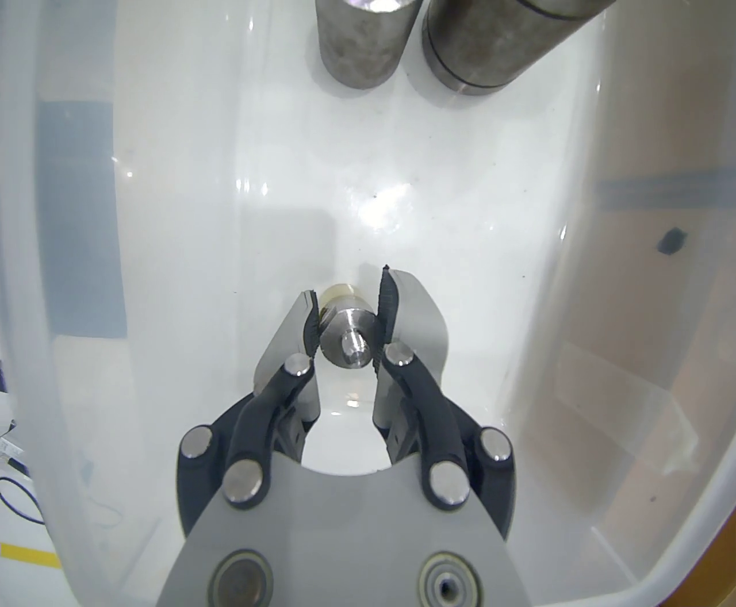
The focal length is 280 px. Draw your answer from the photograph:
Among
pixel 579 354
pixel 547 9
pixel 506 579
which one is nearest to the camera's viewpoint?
pixel 506 579

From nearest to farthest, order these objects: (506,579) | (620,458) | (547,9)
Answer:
(506,579) < (547,9) < (620,458)

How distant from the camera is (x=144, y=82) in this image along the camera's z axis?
0.117 meters

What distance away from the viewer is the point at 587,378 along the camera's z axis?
123 millimetres

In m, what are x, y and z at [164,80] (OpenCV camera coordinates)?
(-0.088, -0.096, 0.117)

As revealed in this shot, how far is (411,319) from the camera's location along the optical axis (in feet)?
0.331

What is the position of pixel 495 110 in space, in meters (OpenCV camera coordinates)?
(0.067, -0.090, 0.130)

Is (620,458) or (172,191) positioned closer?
(620,458)

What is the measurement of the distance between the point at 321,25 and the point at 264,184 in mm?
67

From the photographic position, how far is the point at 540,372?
15.3 cm

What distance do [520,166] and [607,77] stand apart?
2.33 inches

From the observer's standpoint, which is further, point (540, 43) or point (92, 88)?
point (92, 88)

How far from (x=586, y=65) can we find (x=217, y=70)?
7.11 inches

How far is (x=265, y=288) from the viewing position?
14.5 centimetres

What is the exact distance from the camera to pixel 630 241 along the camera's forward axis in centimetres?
10.9

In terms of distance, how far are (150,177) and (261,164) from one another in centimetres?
5.4

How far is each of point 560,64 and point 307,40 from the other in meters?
0.125

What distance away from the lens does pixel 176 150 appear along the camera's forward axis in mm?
125

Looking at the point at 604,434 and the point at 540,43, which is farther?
the point at 604,434

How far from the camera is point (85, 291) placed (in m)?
0.140

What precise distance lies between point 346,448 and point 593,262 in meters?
0.173

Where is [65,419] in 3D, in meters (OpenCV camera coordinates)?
(-0.185, 0.080, 0.159)

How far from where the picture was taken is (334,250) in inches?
5.62
